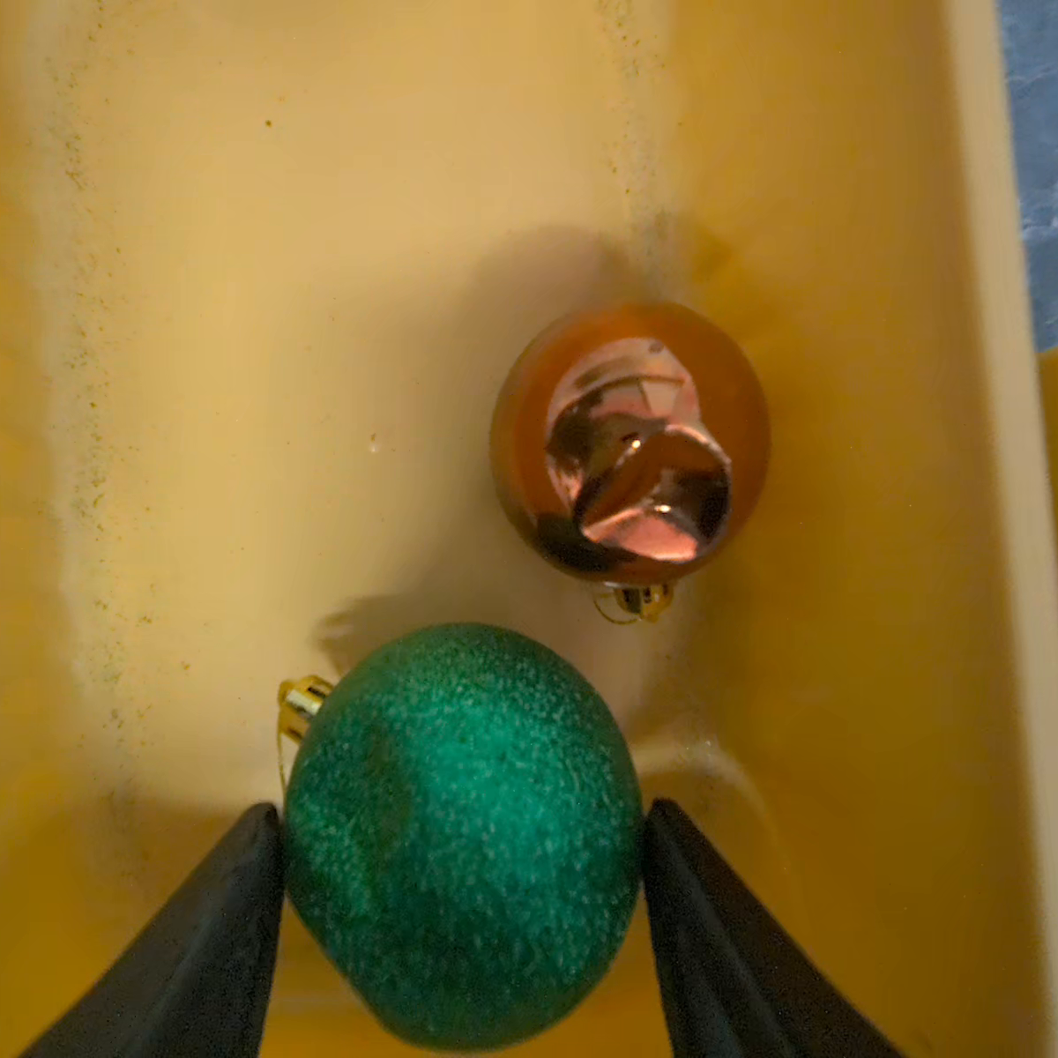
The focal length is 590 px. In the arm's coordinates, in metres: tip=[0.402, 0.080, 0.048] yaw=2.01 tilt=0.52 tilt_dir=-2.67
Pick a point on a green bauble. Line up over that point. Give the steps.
Green bauble: pixel (465, 784)
Spot straight below the gripper: (498, 857)
Gap right in the picture ≈ -0.005 m
Gap up in the picture ≈ 0.018 m
Picture right, in the arm's axes = (cos(yaw), sin(yaw)) = (cos(2.01), sin(2.01)) = (-0.425, 0.905)
Picture up, in the arm's axes = (-sin(yaw), cos(yaw)) = (-0.905, -0.425)
Move = gap right * picture right + gap up * picture up = -0.005 * (-0.425, 0.905) + 0.018 * (-0.905, -0.425) = (-0.014, -0.012) m
New position = tip + move = (0.402, 0.080) + (-0.014, -0.012) = (0.388, 0.068) m
Length of the move = sqrt((-0.014)^2 + (-0.012)^2) = 0.018 m
Lined up to begin with (within 0.02 m)? 0.018 < 0.02, so yes
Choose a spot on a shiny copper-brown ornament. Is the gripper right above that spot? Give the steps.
Shiny copper-brown ornament: pixel (630, 416)
Spot straight below the gripper: (498, 857)
Gap right in the picture ≈ 0.019 m
Gap up in the picture ≈ 0.065 m
Picture right, in the arm's axes = (cos(yaw), sin(yaw)) = (cos(2.01), sin(2.01)) = (-0.425, 0.905)
Picture up, in the arm's axes = (-sin(yaw), cos(yaw)) = (-0.905, -0.425)
Move = gap right * picture right + gap up * picture up = 0.019 * (-0.425, 0.905) + 0.065 * (-0.905, -0.425) = (-0.067, -0.010) m
New position = tip + move = (0.402, 0.080) + (-0.067, -0.010) = (0.335, 0.070) m
Length of the move = sqrt((-0.067)^2 + (-0.010)^2) = 0.068 m
Lined up (within 0.02 m)? 0.068 >= 0.02, so no
